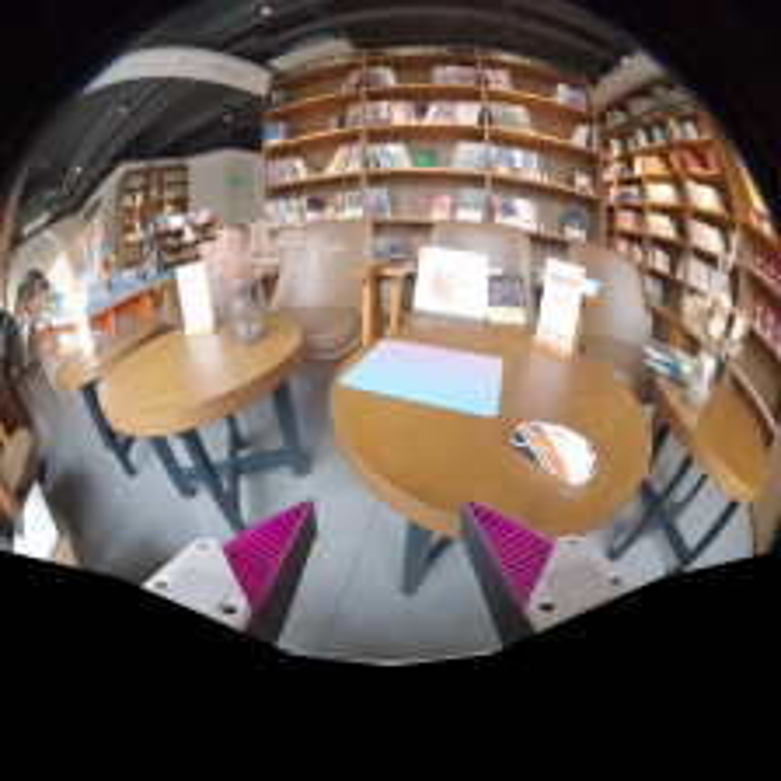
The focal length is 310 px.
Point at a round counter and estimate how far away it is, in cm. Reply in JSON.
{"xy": [420, 448], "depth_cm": 38.2}
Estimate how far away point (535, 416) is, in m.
0.43
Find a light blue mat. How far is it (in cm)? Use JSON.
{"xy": [427, 378], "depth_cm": 52.9}
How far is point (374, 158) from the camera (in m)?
1.68
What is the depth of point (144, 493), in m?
0.83
